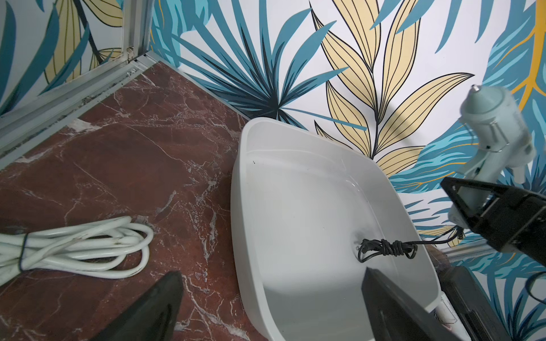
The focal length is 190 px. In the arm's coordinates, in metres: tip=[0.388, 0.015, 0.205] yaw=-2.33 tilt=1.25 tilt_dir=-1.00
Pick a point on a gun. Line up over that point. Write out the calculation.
Gun: pixel (490, 118)
Spot straight below the gripper: (174, 313)
Gap right in the picture ≈ 0.248 m
Gap up in the picture ≈ 0.179 m
Picture right, in the arm's axes = (cos(yaw), sin(yaw)) = (cos(-2.33), sin(-2.33)) = (-0.688, -0.725)
Picture up, in the arm's axes = (-sin(yaw), cos(yaw)) = (0.725, -0.688)
Move = gap right × picture right + gap up × picture up = 0.248 × (-0.688, -0.725) + 0.179 × (0.725, -0.688) = (-0.041, -0.303) m
New position = tip + move = (0.388, 0.015) + (-0.041, -0.303) = (0.347, -0.288) m
Length of the move = √((-0.041)² + (-0.303)²) = 0.306 m
Lined up already (within 0.02 m)? 0.306 ≥ 0.02, so no
